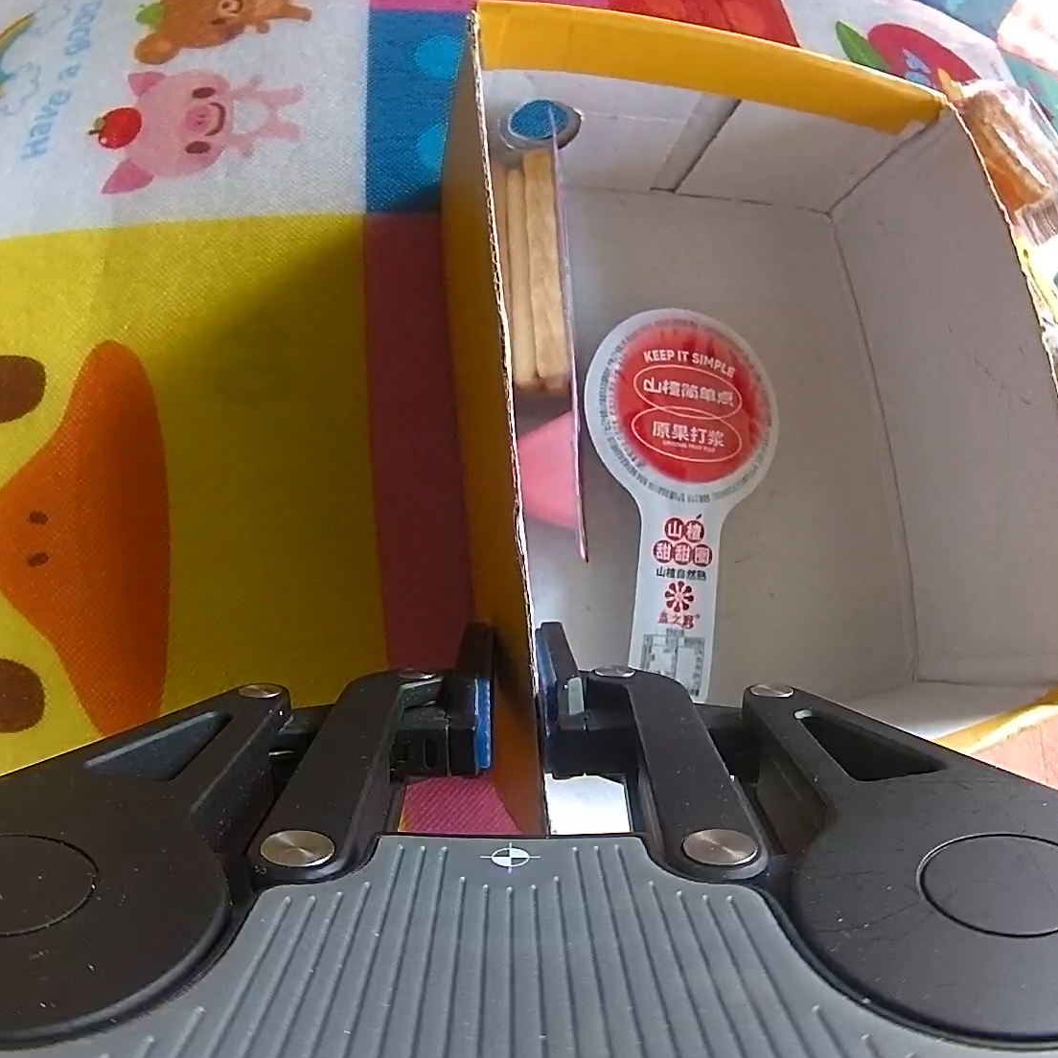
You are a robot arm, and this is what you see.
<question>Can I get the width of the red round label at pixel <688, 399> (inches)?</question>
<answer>My estimate is 1.9 inches.</answer>
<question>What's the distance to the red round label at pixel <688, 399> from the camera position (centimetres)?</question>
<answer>Approximately 20.1 centimetres.</answer>
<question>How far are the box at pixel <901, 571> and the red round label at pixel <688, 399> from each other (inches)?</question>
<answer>Approximately 3.7 inches.</answer>
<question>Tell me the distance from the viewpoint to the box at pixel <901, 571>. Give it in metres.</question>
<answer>About 0.207 metres.</answer>
